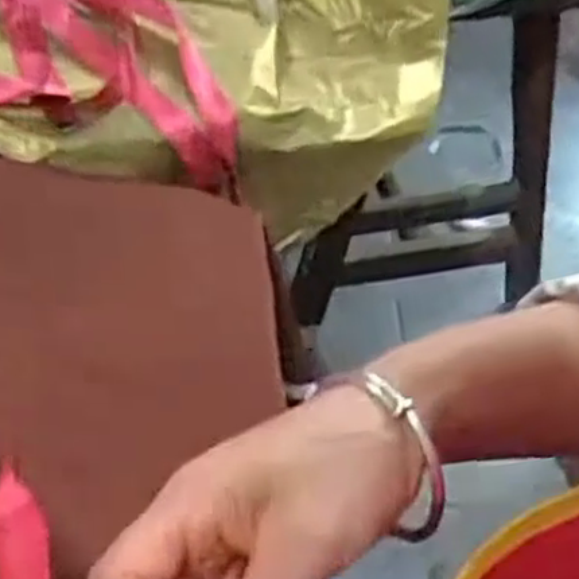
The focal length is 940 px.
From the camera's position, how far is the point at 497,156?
1.36 meters

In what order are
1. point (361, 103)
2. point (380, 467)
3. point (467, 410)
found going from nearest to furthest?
point (380, 467)
point (467, 410)
point (361, 103)

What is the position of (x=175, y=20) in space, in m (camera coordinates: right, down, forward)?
(-0.068, -0.161, 0.553)

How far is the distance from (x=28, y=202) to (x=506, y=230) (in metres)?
0.65

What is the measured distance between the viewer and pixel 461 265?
102.6 cm

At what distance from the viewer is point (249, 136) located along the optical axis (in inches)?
21.11

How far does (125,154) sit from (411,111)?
0.21m

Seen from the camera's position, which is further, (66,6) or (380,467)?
(66,6)

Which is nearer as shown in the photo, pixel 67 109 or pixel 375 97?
pixel 67 109

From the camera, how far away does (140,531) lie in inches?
10.48

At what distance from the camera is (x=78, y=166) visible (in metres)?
0.49

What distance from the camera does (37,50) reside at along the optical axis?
1.709 ft

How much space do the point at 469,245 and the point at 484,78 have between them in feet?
1.12

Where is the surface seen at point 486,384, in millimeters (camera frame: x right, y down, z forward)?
(65, 31, 314)

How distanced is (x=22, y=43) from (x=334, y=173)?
204mm

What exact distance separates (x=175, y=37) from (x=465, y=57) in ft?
2.40

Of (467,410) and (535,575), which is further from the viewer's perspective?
(467,410)

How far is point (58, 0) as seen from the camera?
1.751 ft

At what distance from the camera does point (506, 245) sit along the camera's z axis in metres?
1.03

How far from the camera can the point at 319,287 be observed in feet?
3.26

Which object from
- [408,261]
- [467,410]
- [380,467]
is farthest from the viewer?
[408,261]

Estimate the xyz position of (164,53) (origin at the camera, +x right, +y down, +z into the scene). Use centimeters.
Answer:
(-7.3, -13.9, 54.4)

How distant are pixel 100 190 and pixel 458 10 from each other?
33.3 cm
